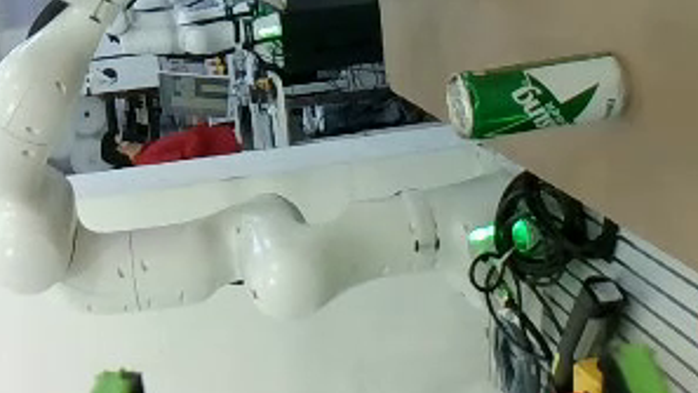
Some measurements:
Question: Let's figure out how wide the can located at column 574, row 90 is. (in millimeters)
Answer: Around 46 millimeters.

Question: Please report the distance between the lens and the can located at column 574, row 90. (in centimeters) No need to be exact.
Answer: Around 62 centimeters.

